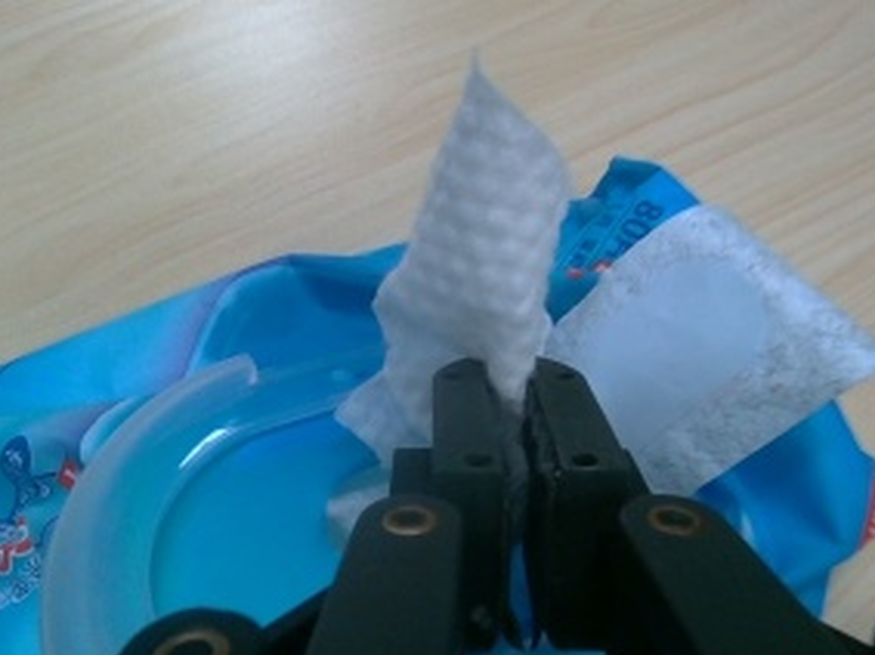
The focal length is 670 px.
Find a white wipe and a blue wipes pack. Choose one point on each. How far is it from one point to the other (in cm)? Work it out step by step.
White wipe: at (715, 347), depth: about 9.3 cm
Blue wipes pack: at (35, 526), depth: about 10.9 cm
Difference in the image plane: about 10.8 cm
Depth difference = 10.9 - 9.3 = 1.6 cm
Total distance = sqrt(difference in the image plane^2 + depth difference^2) = sqrt(10.8^2 + 1.6^2) = 10.9 cm
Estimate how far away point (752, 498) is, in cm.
11.6
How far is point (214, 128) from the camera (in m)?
0.213
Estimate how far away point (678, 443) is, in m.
0.096
